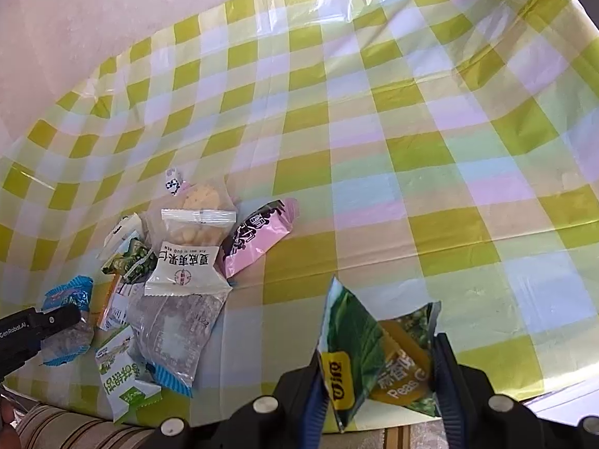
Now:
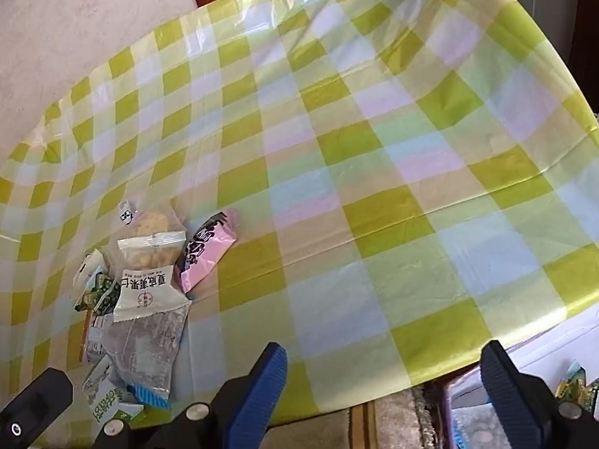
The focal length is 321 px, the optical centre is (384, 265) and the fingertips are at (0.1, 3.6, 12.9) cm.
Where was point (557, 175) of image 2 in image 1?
out of view
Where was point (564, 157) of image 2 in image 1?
out of view
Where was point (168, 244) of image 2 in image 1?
[216, 223]
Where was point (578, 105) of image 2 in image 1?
out of view
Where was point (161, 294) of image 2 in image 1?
[201, 275]
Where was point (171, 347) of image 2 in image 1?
[202, 333]
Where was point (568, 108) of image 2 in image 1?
out of view
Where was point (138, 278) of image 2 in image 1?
[177, 253]
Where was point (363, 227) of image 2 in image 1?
[428, 244]
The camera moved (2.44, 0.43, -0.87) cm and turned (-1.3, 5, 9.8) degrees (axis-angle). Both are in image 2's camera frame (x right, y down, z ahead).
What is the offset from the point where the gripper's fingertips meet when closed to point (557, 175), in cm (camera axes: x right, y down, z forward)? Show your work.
Match in image 1: out of view, so can't triangulate
Depth by eye ≈ 24.2 cm
Right of the camera ≈ 15.1 cm
Down from the camera ≈ -7.9 cm
Offset = (right, down, depth) - fingertips = (15.1, -7.9, 24.2) - (0.1, 3.6, 12.9) = (15.0, -11.5, 11.3) cm
Between the fingers? no
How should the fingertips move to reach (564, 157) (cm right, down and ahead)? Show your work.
Match in image 1: out of view, so can't triangulate
Depth by eye ≈ 23.5 cm
Right of the camera ≈ 15.6 cm
Down from the camera ≈ -9.4 cm
Offset = (right, down, depth) - fingertips = (15.6, -9.4, 23.5) - (0.1, 3.6, 12.9) = (15.5, -13.0, 10.6) cm
Between the fingers? no
